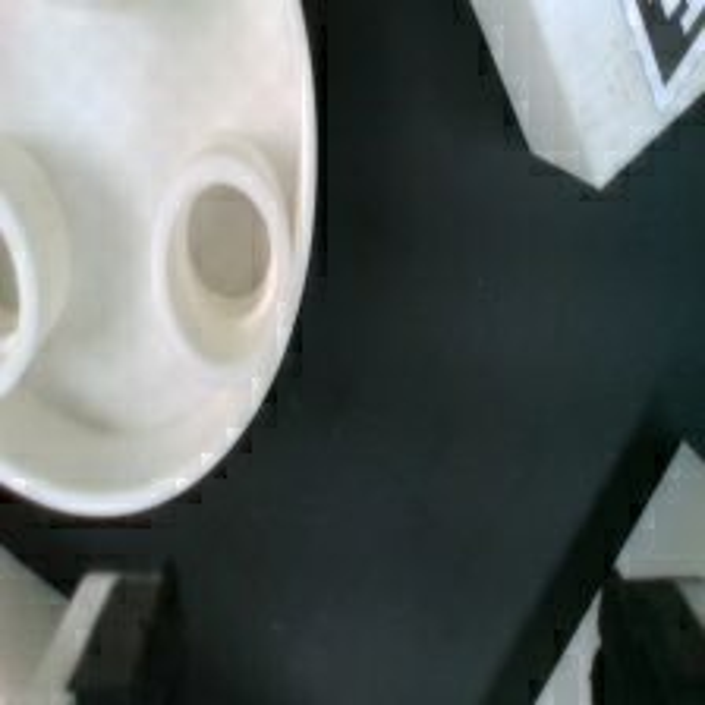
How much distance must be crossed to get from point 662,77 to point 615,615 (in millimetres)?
79

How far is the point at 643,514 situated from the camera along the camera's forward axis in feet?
0.62

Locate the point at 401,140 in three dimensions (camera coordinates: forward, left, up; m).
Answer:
(0.147, -0.013, 0.034)

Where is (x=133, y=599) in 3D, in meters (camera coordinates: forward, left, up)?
(0.075, 0.033, -0.021)

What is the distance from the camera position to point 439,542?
0.579ft

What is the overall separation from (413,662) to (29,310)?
0.14 m

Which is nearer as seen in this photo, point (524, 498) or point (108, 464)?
point (108, 464)

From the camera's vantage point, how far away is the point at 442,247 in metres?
0.15

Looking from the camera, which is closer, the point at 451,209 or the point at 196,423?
the point at 196,423

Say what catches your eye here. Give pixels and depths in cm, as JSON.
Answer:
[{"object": "seat", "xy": [143, 269], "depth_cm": 13.2}, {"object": "white tagged block", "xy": [615, 80], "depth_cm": 11.7}]

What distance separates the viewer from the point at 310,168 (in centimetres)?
11.3

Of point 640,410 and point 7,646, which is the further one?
point 640,410

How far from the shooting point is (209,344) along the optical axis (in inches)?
4.81

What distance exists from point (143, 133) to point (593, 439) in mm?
156

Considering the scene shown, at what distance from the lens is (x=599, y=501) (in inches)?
7.26

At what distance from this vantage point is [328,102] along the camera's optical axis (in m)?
0.14

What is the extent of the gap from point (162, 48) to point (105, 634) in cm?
8.5

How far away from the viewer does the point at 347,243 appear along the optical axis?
150 mm
